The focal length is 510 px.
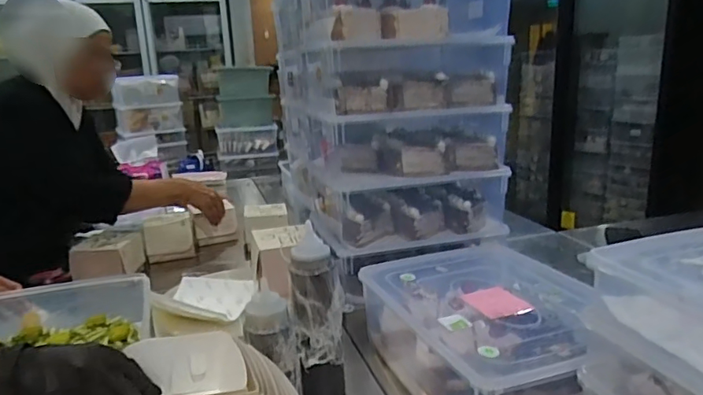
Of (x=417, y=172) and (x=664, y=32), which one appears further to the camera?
(x=664, y=32)

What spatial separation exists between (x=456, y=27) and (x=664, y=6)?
189.5 centimetres

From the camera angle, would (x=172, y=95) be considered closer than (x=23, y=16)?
No

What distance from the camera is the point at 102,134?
249.2 centimetres

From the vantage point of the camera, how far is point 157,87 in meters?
2.393

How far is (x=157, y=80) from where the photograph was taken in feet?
7.800

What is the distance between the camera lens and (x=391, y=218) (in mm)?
1010

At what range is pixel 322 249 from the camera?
68.0cm

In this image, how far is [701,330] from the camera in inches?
17.56

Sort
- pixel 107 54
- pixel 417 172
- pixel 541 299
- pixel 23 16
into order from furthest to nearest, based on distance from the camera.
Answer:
pixel 107 54 > pixel 23 16 > pixel 417 172 > pixel 541 299

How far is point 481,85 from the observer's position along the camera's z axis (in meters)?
0.976

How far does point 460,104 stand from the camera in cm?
95.4

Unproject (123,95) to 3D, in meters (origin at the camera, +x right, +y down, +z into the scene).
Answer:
(-1.051, -0.471, 2.351)

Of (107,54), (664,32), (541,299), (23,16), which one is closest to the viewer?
(541,299)

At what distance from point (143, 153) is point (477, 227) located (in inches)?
63.49

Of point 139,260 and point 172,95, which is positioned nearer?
point 139,260

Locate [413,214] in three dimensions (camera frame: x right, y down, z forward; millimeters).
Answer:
(117, 32, 972)

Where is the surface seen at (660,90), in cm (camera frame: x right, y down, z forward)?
(146.1, -50.9, 246.3)

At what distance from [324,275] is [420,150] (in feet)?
1.249

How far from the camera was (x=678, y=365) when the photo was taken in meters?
0.447

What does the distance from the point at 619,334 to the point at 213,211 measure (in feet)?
3.360

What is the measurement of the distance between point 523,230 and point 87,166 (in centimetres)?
119.2

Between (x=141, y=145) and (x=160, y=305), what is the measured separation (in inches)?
58.81
